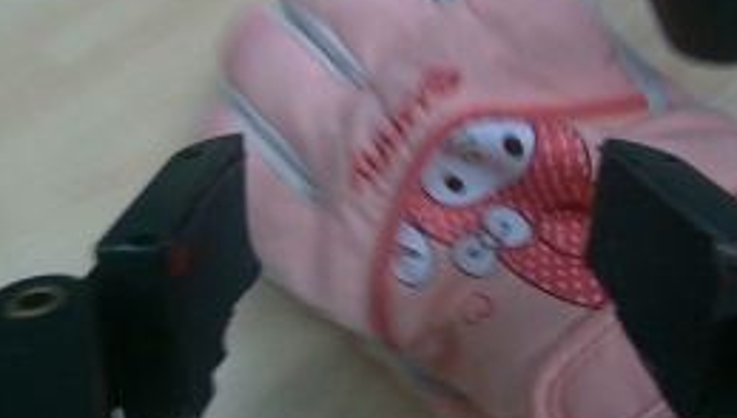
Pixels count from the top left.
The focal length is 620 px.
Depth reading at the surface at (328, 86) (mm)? 134 mm
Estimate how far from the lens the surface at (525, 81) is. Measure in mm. 112 mm
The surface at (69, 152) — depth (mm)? 217 mm
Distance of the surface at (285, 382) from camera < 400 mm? Yep
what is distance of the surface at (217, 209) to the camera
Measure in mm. 83 mm
